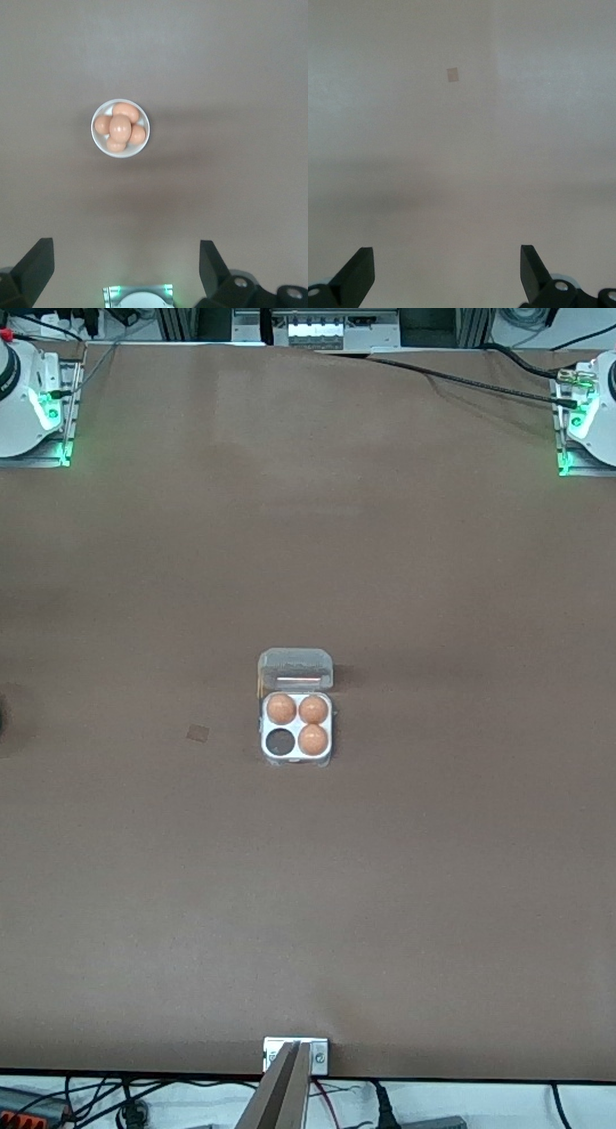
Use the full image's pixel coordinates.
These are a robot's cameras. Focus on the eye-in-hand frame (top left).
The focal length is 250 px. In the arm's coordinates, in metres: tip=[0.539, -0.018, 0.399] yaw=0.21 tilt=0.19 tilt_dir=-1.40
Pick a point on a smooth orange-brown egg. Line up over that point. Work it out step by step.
Smooth orange-brown egg: at (119, 127)
Going straight down, the gripper lands at: (139, 132)
Offset right in the picture ≈ -0.037 m
Offset up in the picture ≈ 0.014 m
Picture right, in the arm's axes = (cos(yaw), sin(yaw)) = (cos(0.21), sin(0.21)) = (0.978, 0.208)
Picture up, in the arm's axes = (-sin(yaw), cos(yaw)) = (-0.208, 0.978)
Move = offset right × picture right + offset up × picture up = -0.037 × (0.978, 0.208) + 0.014 × (-0.208, 0.978) = (-0.039, 0.006) m
New position = tip + move = (0.539, -0.018) + (-0.039, 0.006) = (0.500, -0.012) m
Length of the move = √((-0.039)² + 0.006²) = 0.039 m
Already lined up (within 0.02 m)? 0.039 ≥ 0.02, so no
